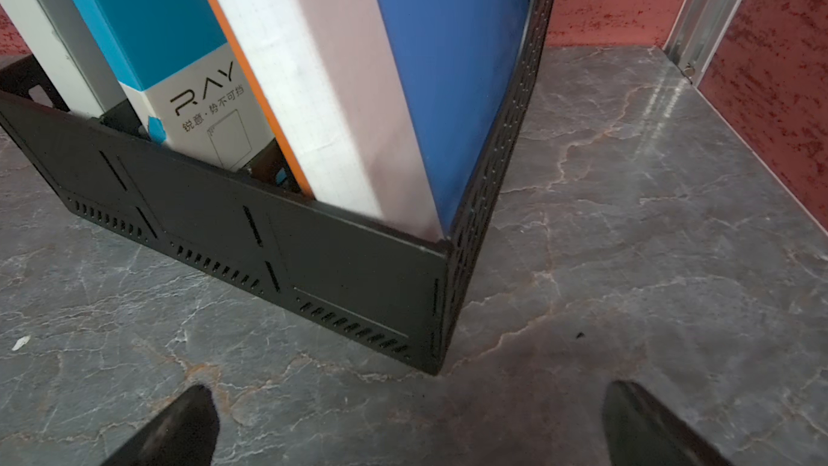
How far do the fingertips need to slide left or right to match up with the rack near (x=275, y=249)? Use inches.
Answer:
Left 2.3 in.
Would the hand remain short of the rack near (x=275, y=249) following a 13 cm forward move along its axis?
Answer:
No.
